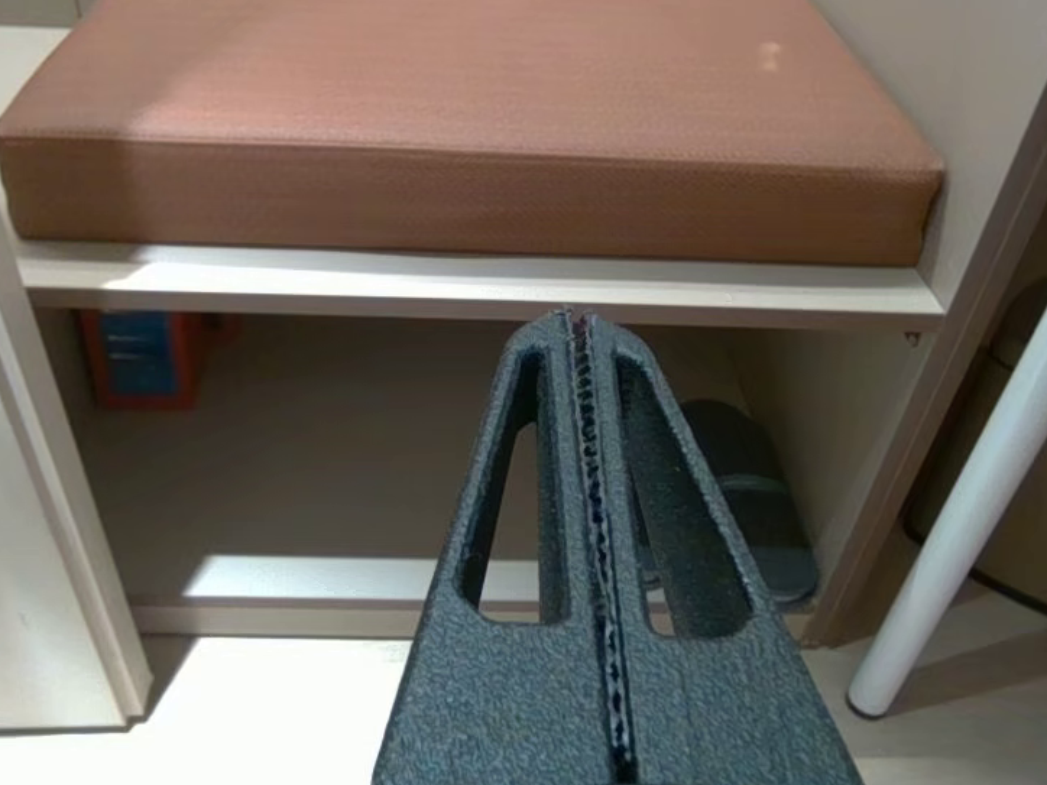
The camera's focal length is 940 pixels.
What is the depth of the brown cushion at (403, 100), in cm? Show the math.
Real span ~ 68.2 cm
Edges: (22, 89), (902, 116)
Span in pixels = sqrt((902 - 22)**2 + (116 - 89)**2) = 880 px
Depth = focal length * real span / span in pixels = 940 * 68.2 / 880 = 72.8 cm
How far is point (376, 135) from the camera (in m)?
0.669
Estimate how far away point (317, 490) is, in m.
1.031
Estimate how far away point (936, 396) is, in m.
0.740
